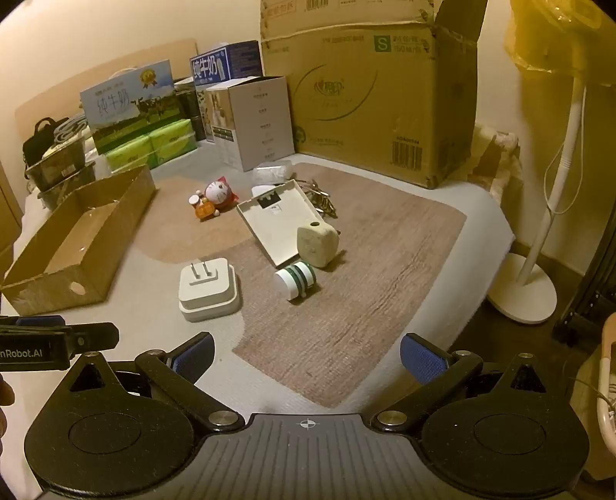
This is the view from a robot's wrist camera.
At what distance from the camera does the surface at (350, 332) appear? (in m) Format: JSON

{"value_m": 0.251}

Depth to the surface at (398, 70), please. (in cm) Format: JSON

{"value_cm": 34.4}

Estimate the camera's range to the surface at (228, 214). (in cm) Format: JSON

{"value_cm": 43.2}

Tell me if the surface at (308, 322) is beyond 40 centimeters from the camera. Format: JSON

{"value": false}

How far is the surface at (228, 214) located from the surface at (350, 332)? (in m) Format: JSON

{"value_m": 0.279}

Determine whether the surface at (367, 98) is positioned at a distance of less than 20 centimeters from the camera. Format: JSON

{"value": false}

